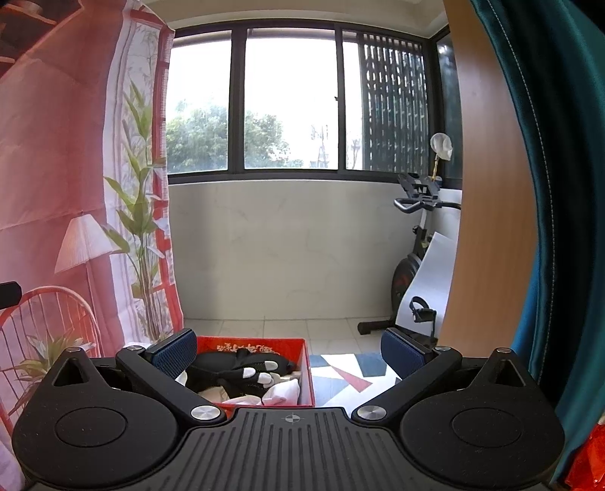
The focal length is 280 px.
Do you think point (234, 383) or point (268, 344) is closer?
point (234, 383)

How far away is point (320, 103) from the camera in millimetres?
1783

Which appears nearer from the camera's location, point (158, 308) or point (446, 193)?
point (158, 308)

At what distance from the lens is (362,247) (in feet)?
6.323

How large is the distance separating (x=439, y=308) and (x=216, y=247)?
1.439 metres

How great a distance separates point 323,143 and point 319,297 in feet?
3.624

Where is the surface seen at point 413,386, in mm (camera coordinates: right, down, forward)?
(34, 33, 66)

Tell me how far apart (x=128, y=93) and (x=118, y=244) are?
49.9 centimetres

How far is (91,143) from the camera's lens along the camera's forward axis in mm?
570

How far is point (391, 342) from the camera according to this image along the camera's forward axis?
11.8 centimetres

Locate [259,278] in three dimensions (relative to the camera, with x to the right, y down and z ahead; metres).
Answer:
(-0.203, 0.097, 1.971)

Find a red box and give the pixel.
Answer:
(304, 363)

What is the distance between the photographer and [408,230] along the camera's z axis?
189.3cm

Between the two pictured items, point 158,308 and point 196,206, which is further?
point 196,206

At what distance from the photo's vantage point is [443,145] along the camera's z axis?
1623 millimetres

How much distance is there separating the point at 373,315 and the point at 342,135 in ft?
4.451

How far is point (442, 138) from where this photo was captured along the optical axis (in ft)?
5.349

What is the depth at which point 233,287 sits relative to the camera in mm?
1985
